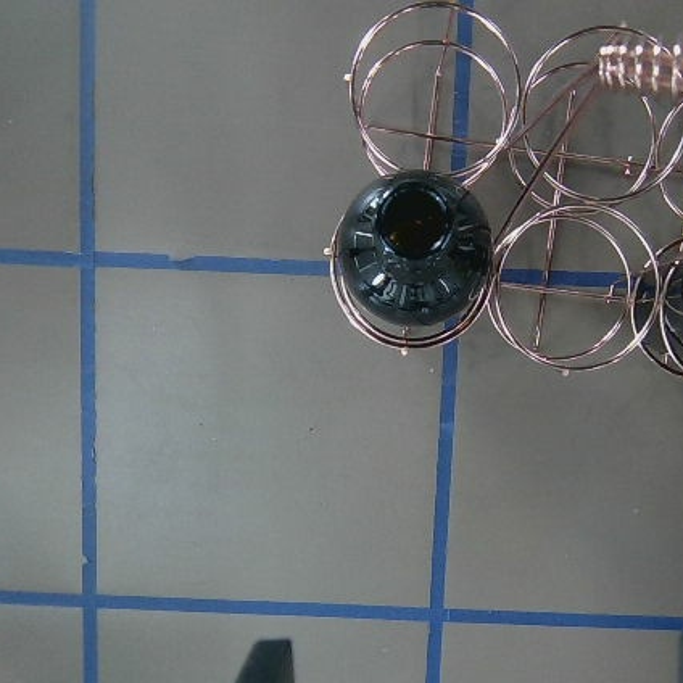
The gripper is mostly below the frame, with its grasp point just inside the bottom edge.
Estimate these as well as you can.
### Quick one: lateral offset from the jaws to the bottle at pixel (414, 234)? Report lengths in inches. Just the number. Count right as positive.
-0.6

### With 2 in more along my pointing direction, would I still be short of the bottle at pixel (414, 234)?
yes

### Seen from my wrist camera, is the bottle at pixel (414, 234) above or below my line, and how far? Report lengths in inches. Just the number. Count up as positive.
4.0

